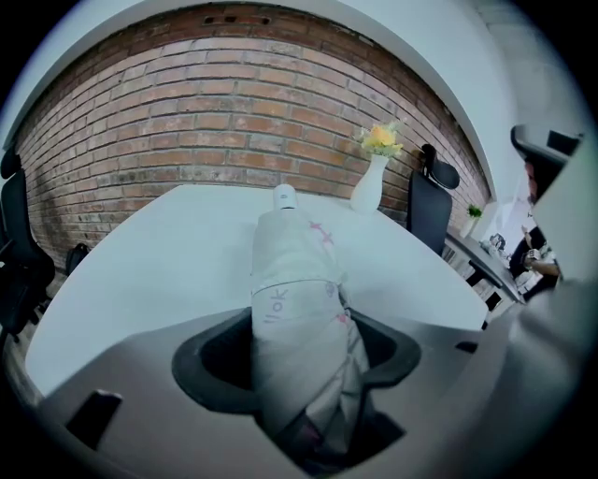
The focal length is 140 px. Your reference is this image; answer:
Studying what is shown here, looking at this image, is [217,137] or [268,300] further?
[217,137]

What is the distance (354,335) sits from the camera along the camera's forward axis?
0.270 ft

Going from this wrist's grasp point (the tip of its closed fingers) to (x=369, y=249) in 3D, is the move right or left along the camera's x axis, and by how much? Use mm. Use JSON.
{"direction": "right", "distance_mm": 151}

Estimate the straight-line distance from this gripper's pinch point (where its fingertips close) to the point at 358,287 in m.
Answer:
0.128

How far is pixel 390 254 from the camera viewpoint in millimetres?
296

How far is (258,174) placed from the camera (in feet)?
1.549

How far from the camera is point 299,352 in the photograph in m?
0.069

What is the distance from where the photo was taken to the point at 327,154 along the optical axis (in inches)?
18.92

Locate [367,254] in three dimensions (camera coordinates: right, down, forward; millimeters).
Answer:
(146, 30, 280)

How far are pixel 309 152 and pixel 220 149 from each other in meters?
0.310

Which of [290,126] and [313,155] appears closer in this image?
[290,126]

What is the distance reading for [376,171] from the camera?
0.408m

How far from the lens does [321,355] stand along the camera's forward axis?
67 mm

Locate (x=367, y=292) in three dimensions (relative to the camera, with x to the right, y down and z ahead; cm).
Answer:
(10.6, 8.1, 19.7)

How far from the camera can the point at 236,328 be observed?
3.14 inches

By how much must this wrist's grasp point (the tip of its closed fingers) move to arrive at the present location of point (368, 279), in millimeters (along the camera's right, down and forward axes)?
(111, 13, 110)

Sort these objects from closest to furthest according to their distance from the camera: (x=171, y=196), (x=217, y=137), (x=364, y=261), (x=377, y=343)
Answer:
(x=377, y=343) < (x=364, y=261) < (x=171, y=196) < (x=217, y=137)

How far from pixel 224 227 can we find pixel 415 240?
54.5 cm

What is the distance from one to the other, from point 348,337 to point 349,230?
30.5cm

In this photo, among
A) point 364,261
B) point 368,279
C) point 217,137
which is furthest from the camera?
point 217,137

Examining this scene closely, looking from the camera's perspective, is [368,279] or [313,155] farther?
[313,155]

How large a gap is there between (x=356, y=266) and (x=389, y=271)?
72mm

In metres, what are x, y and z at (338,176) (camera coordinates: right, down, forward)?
(0.165, -0.259, 0.538)

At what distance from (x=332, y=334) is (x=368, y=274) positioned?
0.186 metres

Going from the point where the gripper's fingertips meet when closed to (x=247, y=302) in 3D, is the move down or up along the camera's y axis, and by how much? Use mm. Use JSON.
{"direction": "down", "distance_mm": 20}

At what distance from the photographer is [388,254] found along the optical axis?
11.59 inches

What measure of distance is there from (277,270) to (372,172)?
47.9 cm
